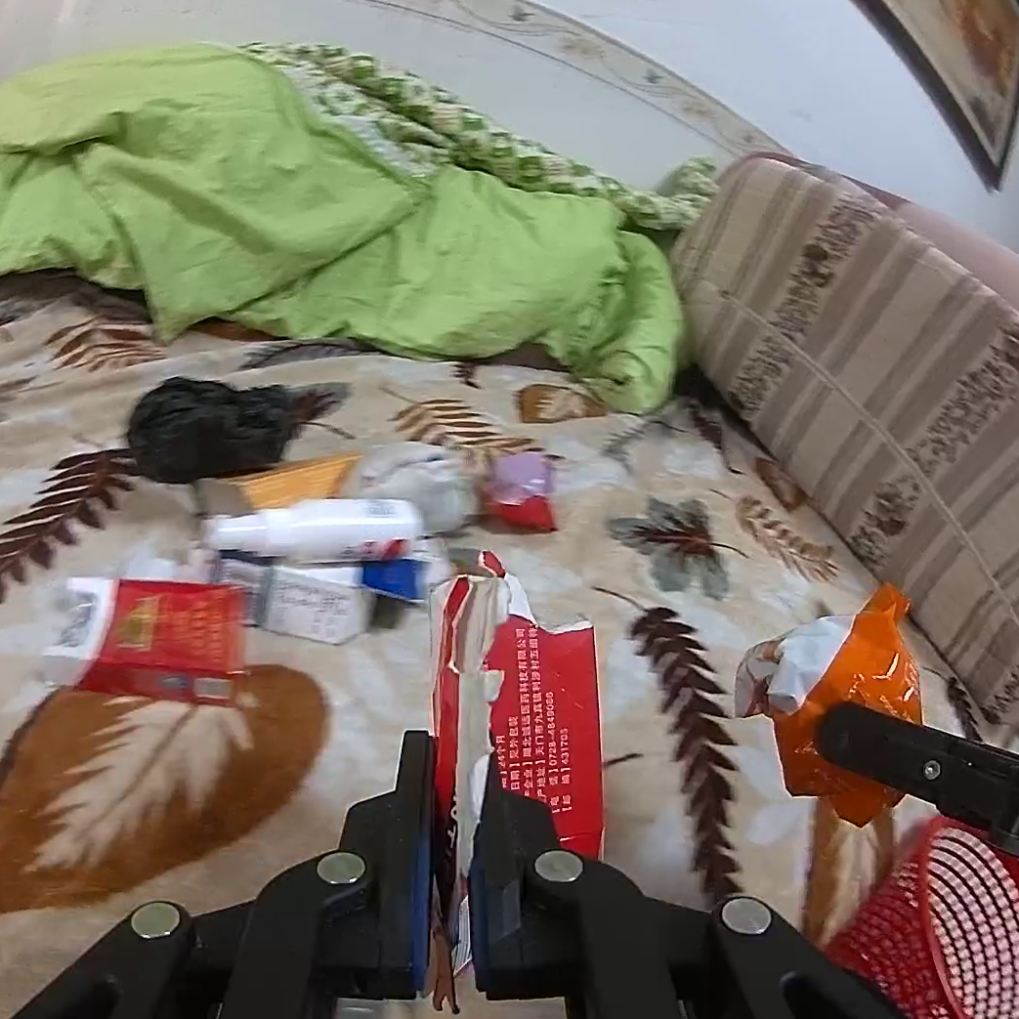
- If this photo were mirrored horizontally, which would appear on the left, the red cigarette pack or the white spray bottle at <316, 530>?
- the white spray bottle
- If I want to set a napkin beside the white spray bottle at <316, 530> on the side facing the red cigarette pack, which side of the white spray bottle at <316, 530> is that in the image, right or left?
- left
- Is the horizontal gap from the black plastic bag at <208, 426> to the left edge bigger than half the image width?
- no
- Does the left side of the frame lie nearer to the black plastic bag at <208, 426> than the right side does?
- yes
